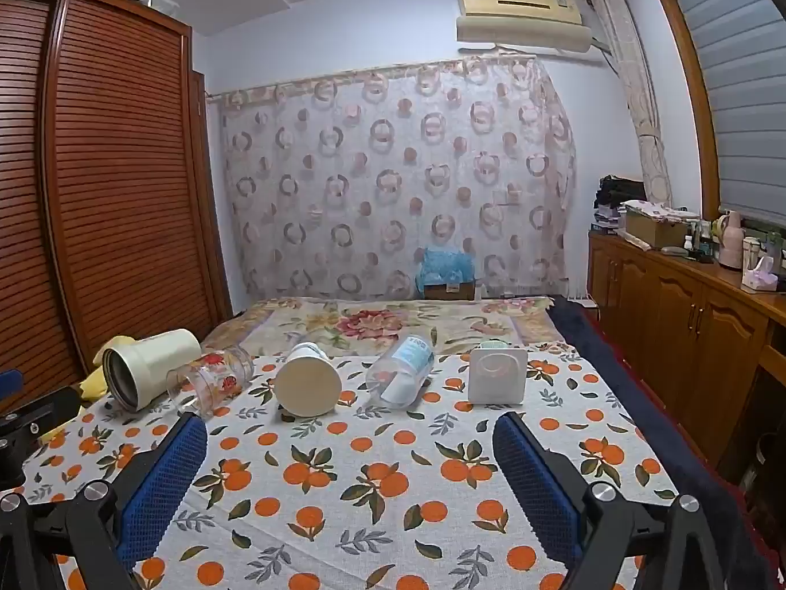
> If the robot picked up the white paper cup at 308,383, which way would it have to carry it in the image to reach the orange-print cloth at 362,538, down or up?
down
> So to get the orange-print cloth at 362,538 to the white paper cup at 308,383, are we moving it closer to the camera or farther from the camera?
farther
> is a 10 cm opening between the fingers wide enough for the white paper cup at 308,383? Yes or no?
Yes.
